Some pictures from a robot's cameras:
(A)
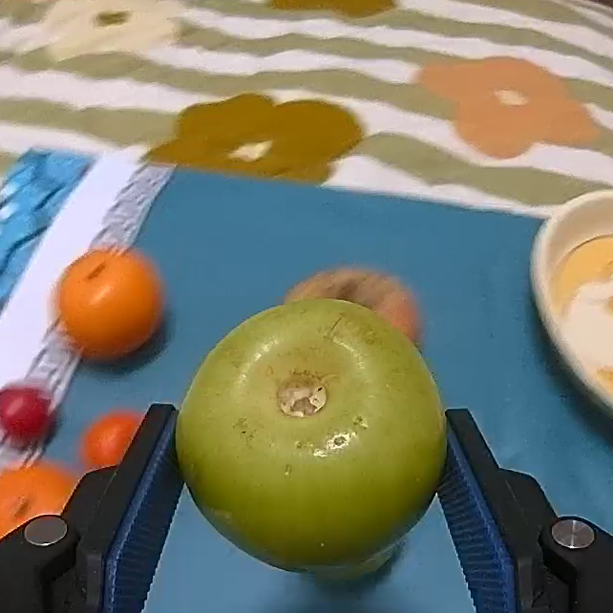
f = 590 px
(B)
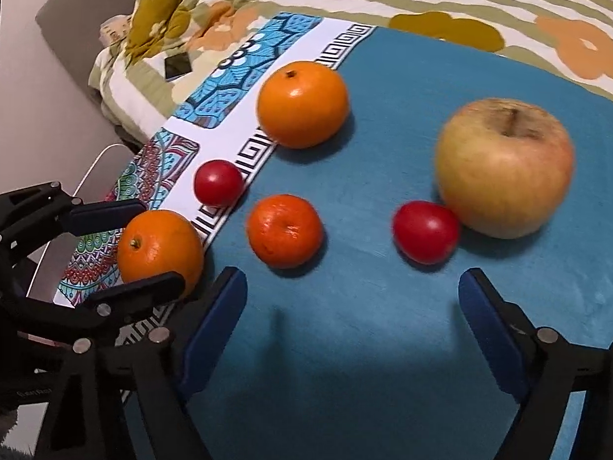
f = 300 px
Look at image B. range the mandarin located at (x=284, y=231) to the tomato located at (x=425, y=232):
2.7 inches
